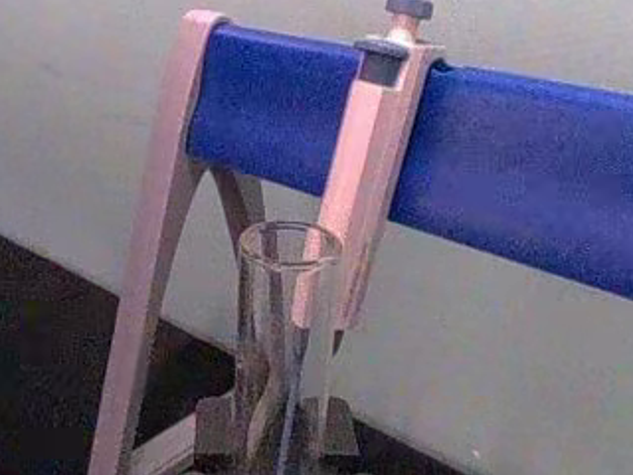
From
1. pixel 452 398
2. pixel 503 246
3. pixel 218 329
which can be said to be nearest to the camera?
pixel 503 246

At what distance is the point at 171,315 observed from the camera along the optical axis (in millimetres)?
637

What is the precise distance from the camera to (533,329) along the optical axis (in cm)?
45.2

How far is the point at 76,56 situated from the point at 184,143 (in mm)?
283

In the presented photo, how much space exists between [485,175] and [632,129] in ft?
0.177

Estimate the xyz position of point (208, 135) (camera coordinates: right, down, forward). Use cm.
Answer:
(-5.4, -5.1, 38.5)

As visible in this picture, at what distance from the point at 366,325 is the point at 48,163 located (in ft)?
1.136

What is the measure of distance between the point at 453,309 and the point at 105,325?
0.292m

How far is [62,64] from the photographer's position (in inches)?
24.96

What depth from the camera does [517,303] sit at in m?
0.453

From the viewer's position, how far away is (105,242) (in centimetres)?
67.1

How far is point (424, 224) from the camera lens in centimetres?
32.0

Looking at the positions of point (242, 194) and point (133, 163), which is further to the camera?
point (133, 163)

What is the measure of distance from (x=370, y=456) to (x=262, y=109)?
0.815 feet

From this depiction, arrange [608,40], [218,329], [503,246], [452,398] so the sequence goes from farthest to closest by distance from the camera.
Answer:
[218,329] → [452,398] → [608,40] → [503,246]

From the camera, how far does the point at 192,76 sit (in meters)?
0.383

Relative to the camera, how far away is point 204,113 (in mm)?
386

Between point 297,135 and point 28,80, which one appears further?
point 28,80

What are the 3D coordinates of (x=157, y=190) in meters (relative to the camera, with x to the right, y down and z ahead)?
(-0.082, -0.024, 0.397)

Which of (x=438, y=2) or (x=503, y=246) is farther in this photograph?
(x=438, y=2)

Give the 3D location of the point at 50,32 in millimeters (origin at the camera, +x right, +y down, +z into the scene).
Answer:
(-225, -173, 630)

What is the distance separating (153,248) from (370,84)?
16.0cm

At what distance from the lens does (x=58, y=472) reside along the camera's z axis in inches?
18.32
